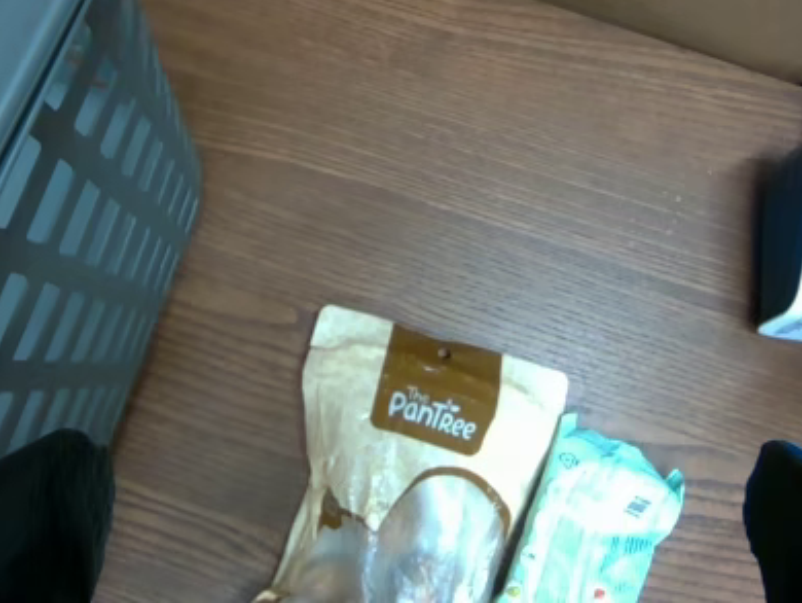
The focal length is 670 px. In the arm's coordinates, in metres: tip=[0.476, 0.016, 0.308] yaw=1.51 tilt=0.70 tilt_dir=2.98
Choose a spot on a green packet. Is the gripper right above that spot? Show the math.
Green packet: pixel (607, 507)
Spot straight below the gripper: (376, 418)
Error right in the image ≈ 0.130 m
Error up in the image ≈ -0.048 m
Image right, in the arm's axes = (cos(yaw), sin(yaw)) = (cos(1.51), sin(1.51)) = (0.061, 0.998)
Image up, in the arm's axes = (-sin(yaw), cos(yaw)) = (-0.998, 0.061)
Move = error right × image right + error up × image up = 0.130 × (0.061, 0.998) + (-0.048) × (-0.998, 0.061) = (0.056, 0.127) m
New position = tip + move = (0.476, 0.016) + (0.056, 0.127) = (0.532, 0.143) m
Distance to move = √(0.056² + 0.127²) = 0.139 m
Lined up (within 0.02 m)? 0.139 ≥ 0.02, so no
